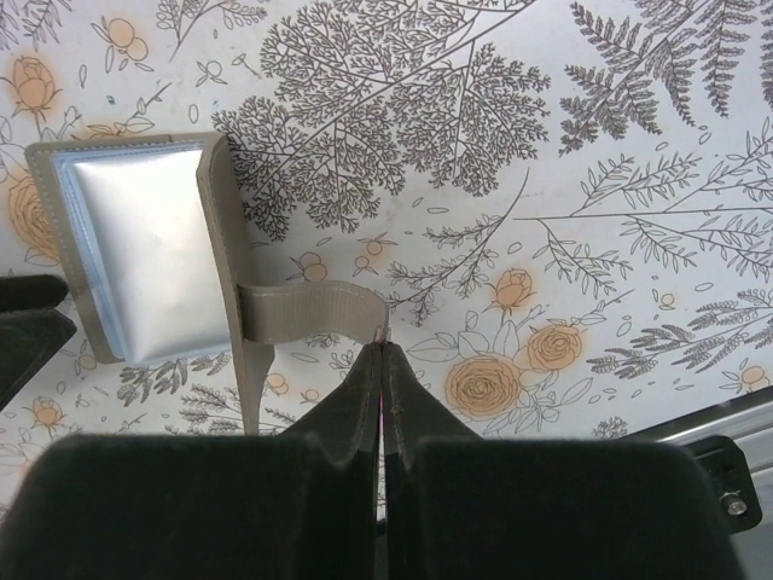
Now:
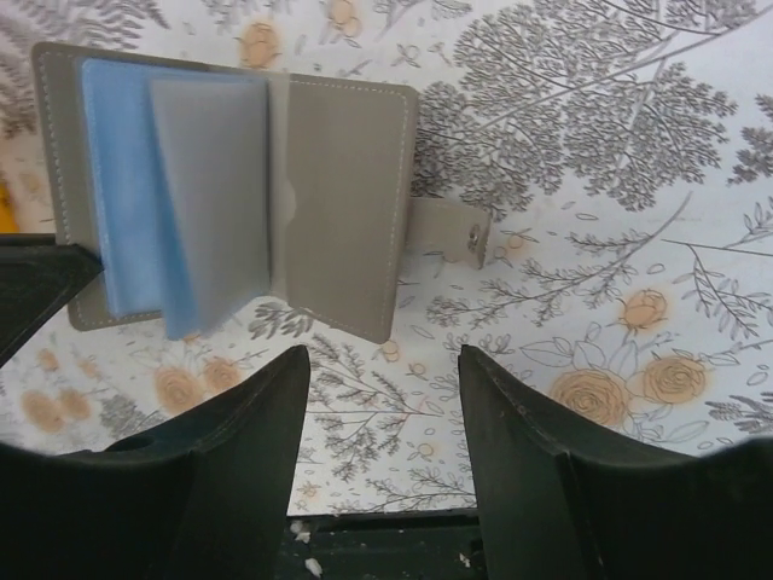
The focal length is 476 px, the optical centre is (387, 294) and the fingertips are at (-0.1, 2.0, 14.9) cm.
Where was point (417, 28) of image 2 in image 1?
[213, 41]
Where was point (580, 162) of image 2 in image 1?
[418, 157]
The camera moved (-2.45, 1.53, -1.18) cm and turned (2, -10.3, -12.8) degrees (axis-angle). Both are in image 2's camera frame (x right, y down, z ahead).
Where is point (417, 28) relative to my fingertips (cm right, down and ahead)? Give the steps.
Same point in image 1: (213, 41)
Lens distortion: small
Without the rotation = (213, 41) rotated by (-2, 10.3, 12.8) degrees = (361, 50)
Shift in x = 361 - 417 = -56 px
Pixels from centre = 361 - 387 = -26 px
Depth = (focal length * move right - pixels from centre * move ahead) / shift = (476 * (-2.45) - (-26) * (-1.18)) / (-56) = (-1166.2 - 30.68) / (-56) = -1196.88 / (-56) = 21.4 cm
Right of the camera: about 1.4 cm
Down from the camera: about -12.1 cm
From the fingertips = (right, down, depth) - fingertips = (1.4, -12.1, 21.4) - (-0.1, 2.0, 14.9) = (1.5, -14.1, 6.5) cm
Between the fingers? no
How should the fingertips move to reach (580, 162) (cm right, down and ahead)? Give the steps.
Same point in image 1: (418, 157)
Lens distortion: small
Without the rotation = (418, 157) rotated by (-2, 10.3, 12.8) degrees = (533, 191)
Shift in x = 533 - 580 = -47 px
Pixels from centre = 533 - 387 = 146 px
Depth = (focal length * move right - pixels from centre * move ahead) / shift = (476 * (-2.45) - 146 * (-1.18)) / (-47) = (-1166.2 - (-172.28)) / (-47) = -993.92 / (-47) = 21.1 cm
Right of the camera = (x - centre x) * depth / focal length = (580 - 387) * 21.1 / 476 = 8.6 cm
Down from the camera = (y - centre y) * depth / focal length = (162 - 294) * 21.1 / 476 = -5.9 cm
From the fingertips = (right, down, depth) - fingertips = (8.6, -5.9, 21.1) - (-0.1, 2.0, 14.9) = (8.7, -7.9, 6.2) cm
Between the fingers? no
